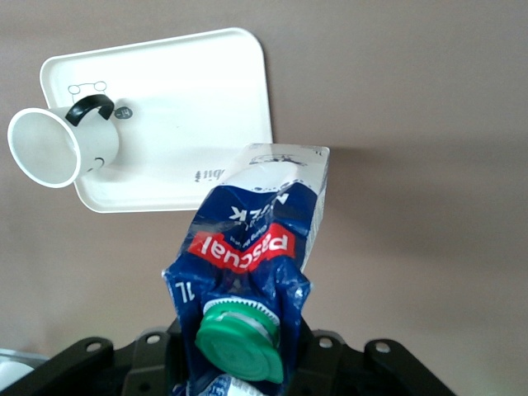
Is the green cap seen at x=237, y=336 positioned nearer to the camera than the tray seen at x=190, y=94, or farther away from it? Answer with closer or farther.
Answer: Closer.
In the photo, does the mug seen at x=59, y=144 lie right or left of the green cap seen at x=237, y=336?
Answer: Left.
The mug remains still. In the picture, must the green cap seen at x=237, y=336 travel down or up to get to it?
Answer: Up.
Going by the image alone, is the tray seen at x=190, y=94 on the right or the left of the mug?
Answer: Right.
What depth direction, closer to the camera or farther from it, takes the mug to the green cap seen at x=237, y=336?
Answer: Closer.
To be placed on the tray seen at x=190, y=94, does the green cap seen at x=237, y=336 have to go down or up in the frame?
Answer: Up.
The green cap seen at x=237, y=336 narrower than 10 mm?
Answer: No.
